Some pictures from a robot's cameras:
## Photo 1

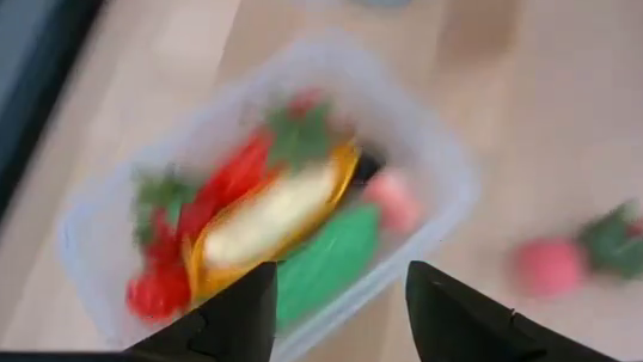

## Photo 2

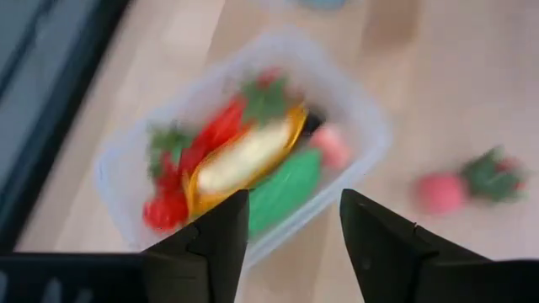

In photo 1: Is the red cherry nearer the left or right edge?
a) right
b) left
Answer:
b) left
